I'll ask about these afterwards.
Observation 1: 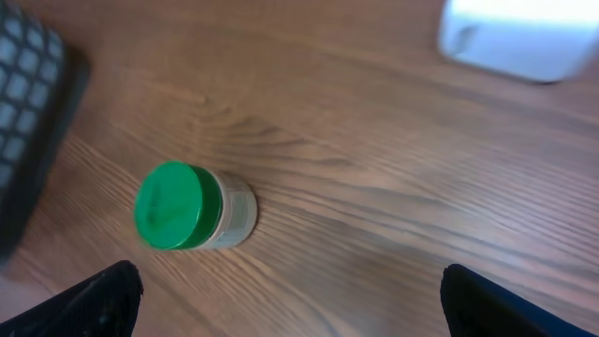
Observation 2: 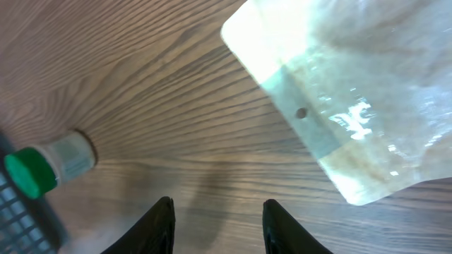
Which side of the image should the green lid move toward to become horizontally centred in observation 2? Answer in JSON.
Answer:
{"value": "right"}
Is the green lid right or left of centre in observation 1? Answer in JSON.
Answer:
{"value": "left"}
